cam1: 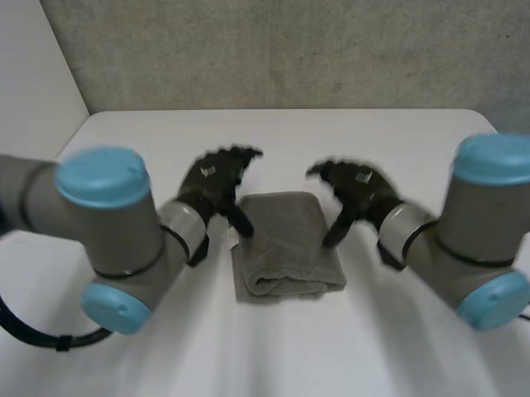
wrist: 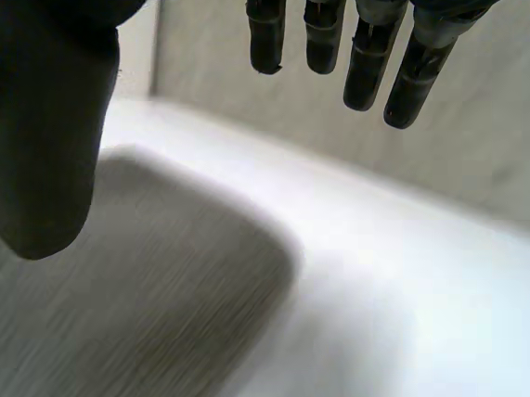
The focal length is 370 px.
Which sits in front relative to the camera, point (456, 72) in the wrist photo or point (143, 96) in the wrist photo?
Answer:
point (456, 72) in the wrist photo
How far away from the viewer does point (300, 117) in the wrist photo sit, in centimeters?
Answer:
roughly 72.4 cm
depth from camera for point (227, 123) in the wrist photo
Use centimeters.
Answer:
roughly 79.9 cm
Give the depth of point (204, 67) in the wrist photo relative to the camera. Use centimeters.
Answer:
roughly 83.2 cm
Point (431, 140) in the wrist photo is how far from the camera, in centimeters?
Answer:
roughly 60.4 cm
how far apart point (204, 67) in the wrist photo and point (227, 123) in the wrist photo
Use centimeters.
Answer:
roughly 15.0 cm
